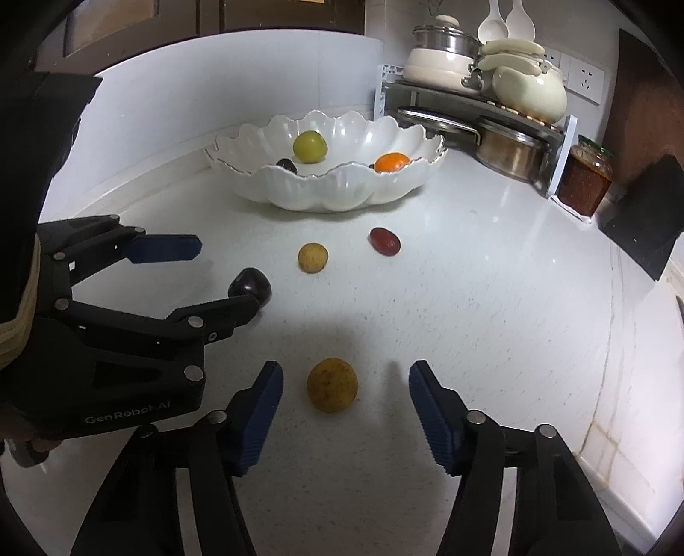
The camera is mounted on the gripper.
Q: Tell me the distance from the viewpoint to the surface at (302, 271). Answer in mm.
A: 201 millimetres.
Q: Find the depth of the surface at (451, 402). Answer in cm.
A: 8.1 centimetres.
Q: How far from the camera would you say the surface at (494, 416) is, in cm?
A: 12.4 centimetres.
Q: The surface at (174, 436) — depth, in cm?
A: 6.1 centimetres.
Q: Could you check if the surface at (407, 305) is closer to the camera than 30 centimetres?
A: Yep.
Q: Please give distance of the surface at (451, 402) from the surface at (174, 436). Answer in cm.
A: 9.3 centimetres.
